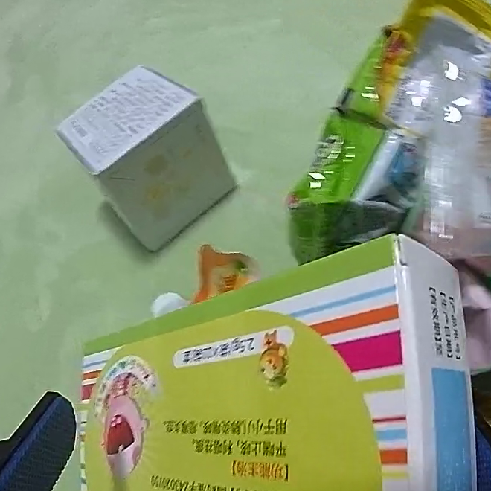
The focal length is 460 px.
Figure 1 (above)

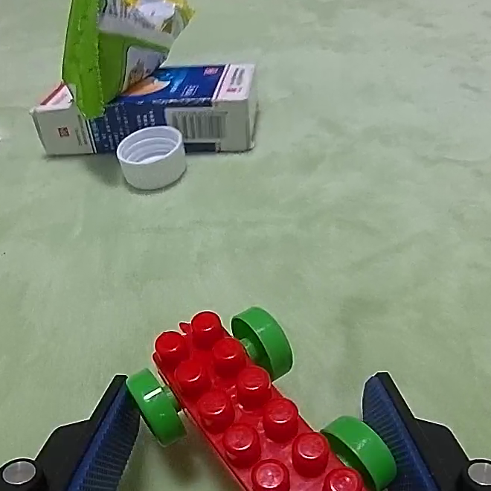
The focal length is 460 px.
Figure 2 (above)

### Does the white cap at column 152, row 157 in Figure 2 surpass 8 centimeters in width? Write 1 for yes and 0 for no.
0

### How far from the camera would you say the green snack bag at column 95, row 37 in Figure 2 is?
18.2 centimeters.

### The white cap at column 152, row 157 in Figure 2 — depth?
21.4 centimeters.

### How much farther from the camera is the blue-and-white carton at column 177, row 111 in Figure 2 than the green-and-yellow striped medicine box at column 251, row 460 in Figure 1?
12.0 centimeters.

